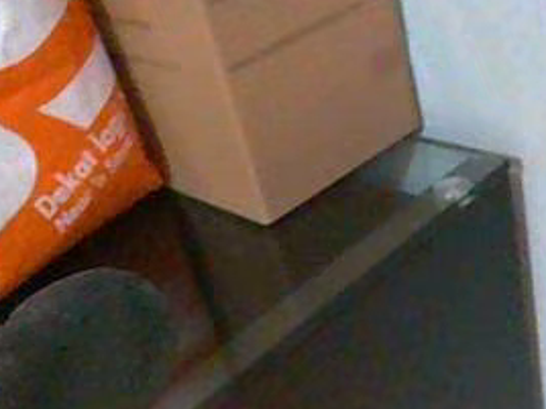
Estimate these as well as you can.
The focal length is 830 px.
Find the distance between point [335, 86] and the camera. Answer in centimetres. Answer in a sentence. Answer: The z-distance from the camera to point [335, 86] is 59.6 centimeters.
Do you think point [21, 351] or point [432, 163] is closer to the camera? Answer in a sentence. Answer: For point [21, 351] versus point [432, 163], closer to the camera is point [21, 351].
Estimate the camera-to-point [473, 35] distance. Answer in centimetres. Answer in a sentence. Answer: Point [473, 35] is at a depth of 58.6 centimeters.
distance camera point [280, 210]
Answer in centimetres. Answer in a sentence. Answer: Point [280, 210] appears at a camera distance of 59.8 centimeters.
